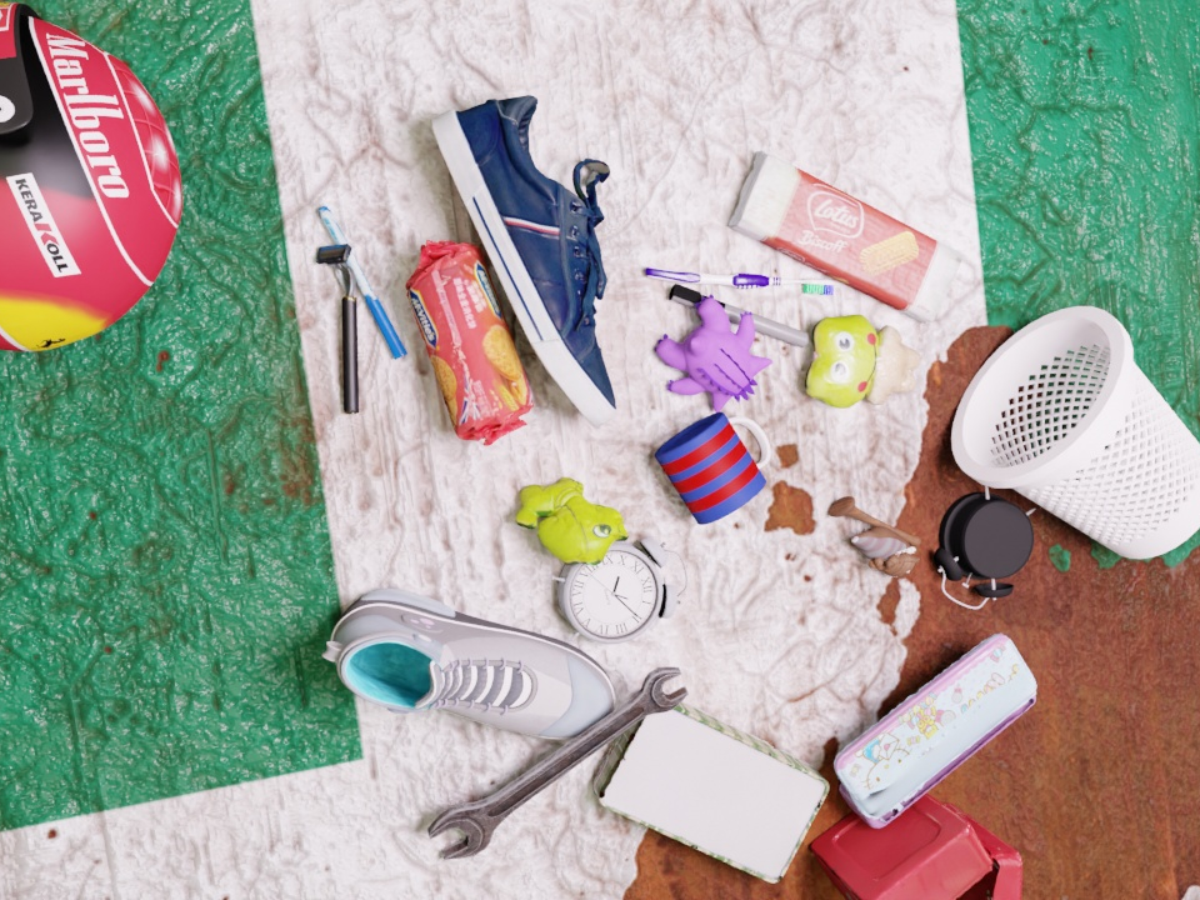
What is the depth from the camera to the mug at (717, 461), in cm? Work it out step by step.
Edges: (675, 490), (764, 433)
Real size across the view ≈ 9.7 cm
Size in pixels = √((764 - 675)² + (490 - 433)²) = 106 px
Focal length ≈ 1150 px
Depth = focal length × real size / size in pixels = 1150 × 9.7 / 106 = 105.2 cm
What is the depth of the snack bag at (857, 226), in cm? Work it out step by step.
Edges: (742, 186), (948, 288)
Real size across the view ≈ 22.0 cm
Size in pixels = √((948 - 742)² + (288 - 186)²) = 230 px
Depth = focal length × real size / size in pixels = 1150 × 22.0 / 230 = 110.0 cm
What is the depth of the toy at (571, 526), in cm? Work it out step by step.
Edges: (522, 488), (607, 551)
Real size across the view ≈ 9.4 cm
Size in pixels = √((607 - 522)² + (551 - 488)²) = 106 px
Depth = focal length × real size / size in pixels = 1150 × 9.4 / 106 = 102.0 cm
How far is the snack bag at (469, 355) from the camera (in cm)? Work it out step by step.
Edges: (429, 241), (499, 438)
Real size across the view ≈ 18.0 cm
Size in pixels = √((499 - 429)² + (438 - 241)²) = 209 px
Depth = focal length × real size / size in pixels = 1150 × 18.0 / 209 = 99.0 cm
